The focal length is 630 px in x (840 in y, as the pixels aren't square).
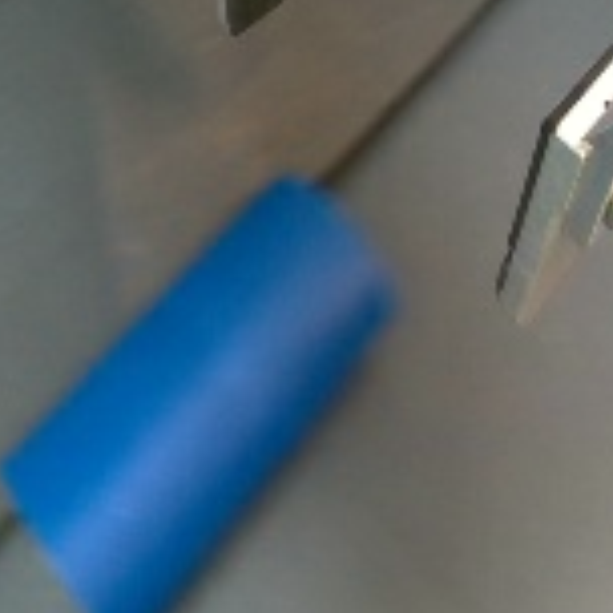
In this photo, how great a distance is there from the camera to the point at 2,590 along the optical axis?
0.179 m

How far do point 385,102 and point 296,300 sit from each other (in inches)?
3.65

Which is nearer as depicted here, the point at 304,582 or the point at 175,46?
the point at 304,582

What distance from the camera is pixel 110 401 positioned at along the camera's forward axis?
16.2cm

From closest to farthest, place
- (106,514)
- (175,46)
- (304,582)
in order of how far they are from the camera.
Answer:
(106,514) < (304,582) < (175,46)

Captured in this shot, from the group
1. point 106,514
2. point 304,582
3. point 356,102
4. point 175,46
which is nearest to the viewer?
point 106,514

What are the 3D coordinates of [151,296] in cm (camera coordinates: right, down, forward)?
(-4.8, -0.3, 19.7)

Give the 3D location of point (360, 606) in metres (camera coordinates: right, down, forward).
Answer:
(0.015, 0.060, 0.172)

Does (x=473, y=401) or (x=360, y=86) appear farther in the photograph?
(x=360, y=86)

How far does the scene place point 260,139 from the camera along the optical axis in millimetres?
212

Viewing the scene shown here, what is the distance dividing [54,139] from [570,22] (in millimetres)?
213

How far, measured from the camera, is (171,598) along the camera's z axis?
162 millimetres

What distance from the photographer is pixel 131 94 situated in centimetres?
19.0

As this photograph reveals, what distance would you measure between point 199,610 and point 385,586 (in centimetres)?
5.0

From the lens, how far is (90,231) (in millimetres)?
187

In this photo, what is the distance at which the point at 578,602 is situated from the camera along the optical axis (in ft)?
0.552

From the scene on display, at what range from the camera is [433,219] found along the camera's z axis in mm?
224

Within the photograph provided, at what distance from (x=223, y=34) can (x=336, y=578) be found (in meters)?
0.130

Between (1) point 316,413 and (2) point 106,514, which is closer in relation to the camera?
(2) point 106,514

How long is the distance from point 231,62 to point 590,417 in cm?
14.1

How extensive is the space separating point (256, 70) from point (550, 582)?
14.7 cm

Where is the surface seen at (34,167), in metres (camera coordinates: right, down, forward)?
(-0.076, -0.029, 0.178)

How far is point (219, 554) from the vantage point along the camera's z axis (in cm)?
18.0
